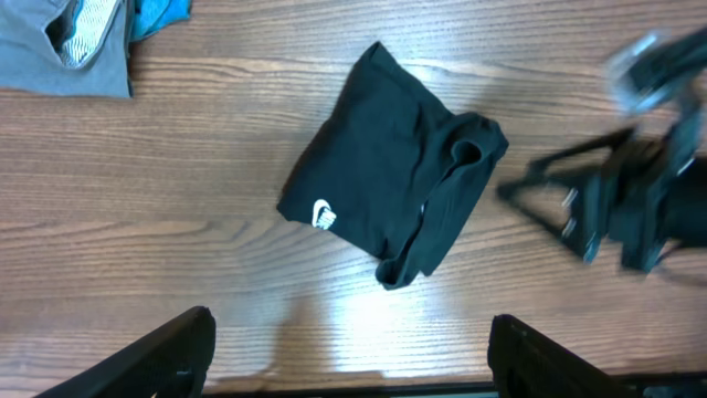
gripper aim correction toward the cloth near (60, 65) (centimeters; use signs: + is left and down) = +23, -4
the black garment near (399, 159) distance from lens (centimeters) = 37
the cloth near (60, 65) ahead of fingertips along the gripper's pointing direction (centimeters) = 23
sideways offset of the black garment near (399, 159) from fingertips (centimeters; count left as positive) = -5
